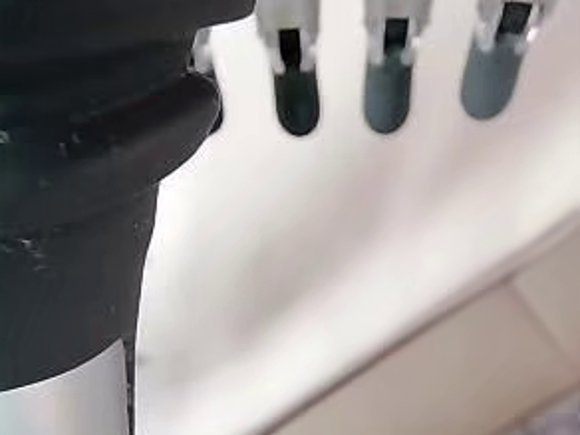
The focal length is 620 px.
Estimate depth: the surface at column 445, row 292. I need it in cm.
34.7cm
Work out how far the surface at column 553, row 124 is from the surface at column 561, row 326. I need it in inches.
4.9in
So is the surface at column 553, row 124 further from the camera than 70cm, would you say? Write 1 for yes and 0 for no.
0
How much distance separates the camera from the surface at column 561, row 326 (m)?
0.359m
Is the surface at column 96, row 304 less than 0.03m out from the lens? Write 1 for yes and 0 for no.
0
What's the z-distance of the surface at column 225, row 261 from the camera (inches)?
11.8in
